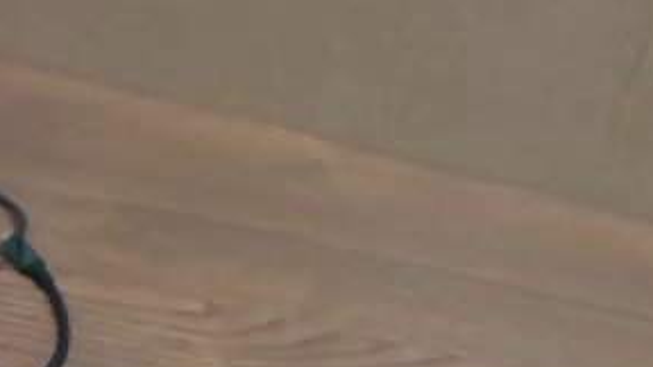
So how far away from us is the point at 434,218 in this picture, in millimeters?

533

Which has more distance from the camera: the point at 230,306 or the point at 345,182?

point at 345,182

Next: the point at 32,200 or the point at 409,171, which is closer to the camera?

point at 32,200

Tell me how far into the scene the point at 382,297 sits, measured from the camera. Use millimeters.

432

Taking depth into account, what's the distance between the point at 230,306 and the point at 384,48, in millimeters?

272

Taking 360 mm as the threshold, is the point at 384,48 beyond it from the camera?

yep

